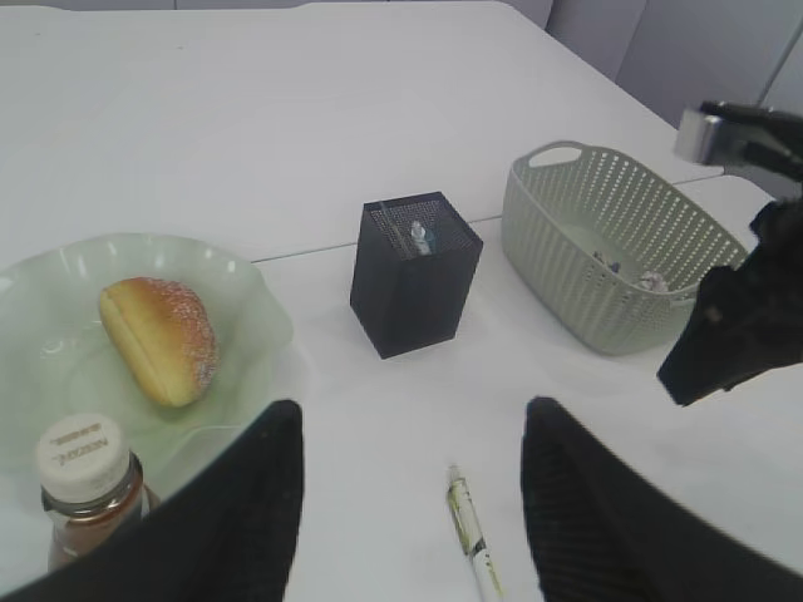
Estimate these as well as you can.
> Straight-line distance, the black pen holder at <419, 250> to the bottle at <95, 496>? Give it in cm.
Around 26.4 cm, point to point.
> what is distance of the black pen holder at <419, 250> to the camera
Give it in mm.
Approximately 445 mm.
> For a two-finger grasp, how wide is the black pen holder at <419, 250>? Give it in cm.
That'd be about 9.4 cm.
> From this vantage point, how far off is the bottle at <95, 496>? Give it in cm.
Close to 24.1 cm.
